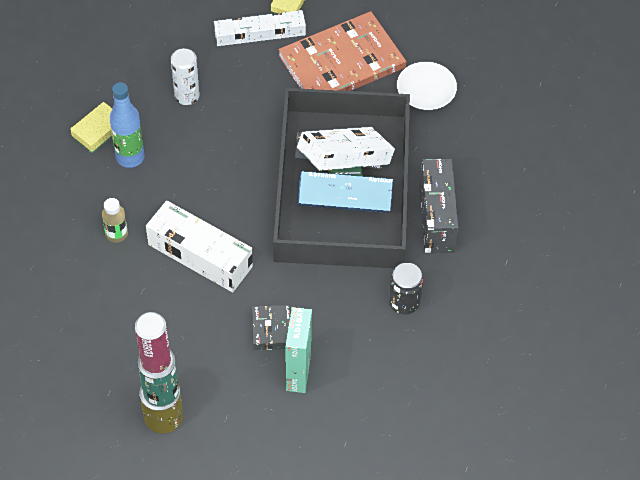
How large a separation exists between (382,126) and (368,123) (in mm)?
30

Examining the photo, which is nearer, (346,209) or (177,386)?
(177,386)

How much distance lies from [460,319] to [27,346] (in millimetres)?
845

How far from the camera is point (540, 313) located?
3144 mm

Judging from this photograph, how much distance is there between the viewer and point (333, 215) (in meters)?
3.254

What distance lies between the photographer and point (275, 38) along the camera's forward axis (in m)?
3.494

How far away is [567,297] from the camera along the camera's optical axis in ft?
10.382

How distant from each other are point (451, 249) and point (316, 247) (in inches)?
10.93

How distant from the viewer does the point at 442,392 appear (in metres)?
3.051

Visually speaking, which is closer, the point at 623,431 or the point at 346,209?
the point at 623,431

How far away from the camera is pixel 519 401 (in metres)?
3.043

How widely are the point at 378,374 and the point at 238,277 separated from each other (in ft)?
1.109

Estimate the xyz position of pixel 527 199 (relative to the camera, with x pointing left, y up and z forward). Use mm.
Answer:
(-427, 83, 3285)

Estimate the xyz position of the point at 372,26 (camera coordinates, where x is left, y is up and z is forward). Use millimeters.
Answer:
(-115, 467, 3492)

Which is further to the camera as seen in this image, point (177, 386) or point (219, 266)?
point (219, 266)

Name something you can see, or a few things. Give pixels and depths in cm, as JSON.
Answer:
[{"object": "sponge", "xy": [93, 128], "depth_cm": 332.5}]

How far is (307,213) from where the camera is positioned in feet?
10.682

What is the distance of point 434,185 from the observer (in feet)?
10.447
